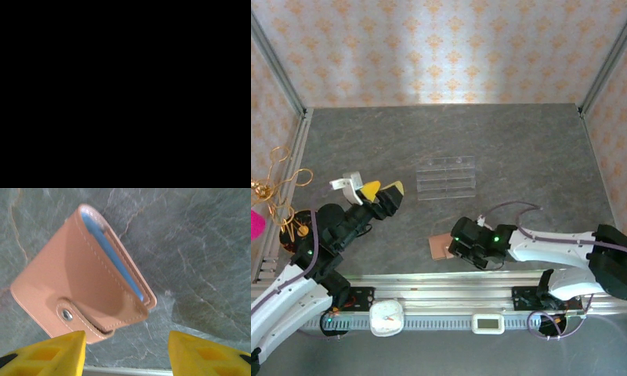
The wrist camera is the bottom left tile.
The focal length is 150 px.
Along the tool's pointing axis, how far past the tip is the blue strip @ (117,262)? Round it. 2 cm
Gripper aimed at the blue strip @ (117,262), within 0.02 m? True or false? false
